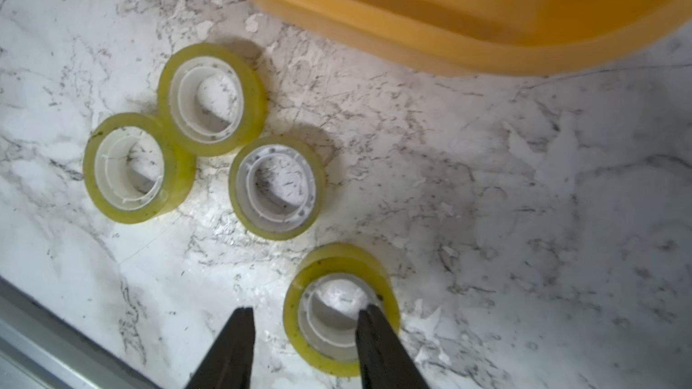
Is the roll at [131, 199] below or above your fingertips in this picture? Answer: above
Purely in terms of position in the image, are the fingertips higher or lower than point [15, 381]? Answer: higher
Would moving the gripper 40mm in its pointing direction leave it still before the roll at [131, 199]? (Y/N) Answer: Y
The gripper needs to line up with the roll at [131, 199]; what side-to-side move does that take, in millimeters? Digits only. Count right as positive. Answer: -86
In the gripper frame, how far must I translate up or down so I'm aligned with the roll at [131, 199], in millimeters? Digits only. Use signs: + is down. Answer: -5
